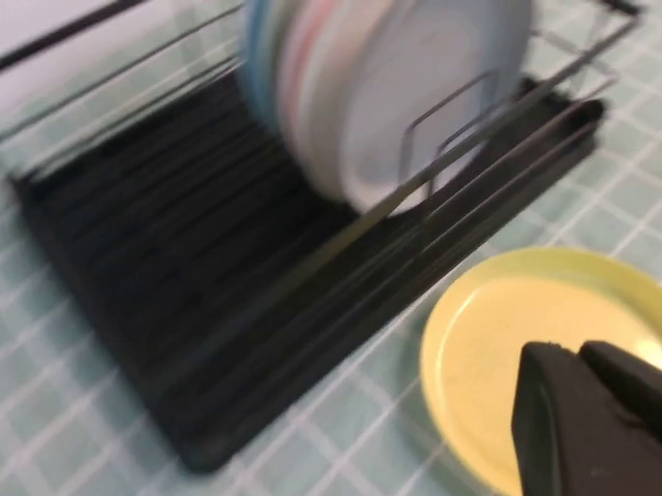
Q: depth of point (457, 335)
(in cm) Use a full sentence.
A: The distance from the camera to point (457, 335) is 43.9 centimeters.
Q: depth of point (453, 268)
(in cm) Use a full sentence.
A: From where the picture was taken, point (453, 268) is about 48.0 centimeters away.
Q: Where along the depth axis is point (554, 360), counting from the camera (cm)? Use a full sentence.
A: The distance from the camera to point (554, 360) is 10.3 centimeters.
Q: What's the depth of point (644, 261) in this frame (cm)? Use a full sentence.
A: The distance from the camera to point (644, 261) is 45.7 centimeters.
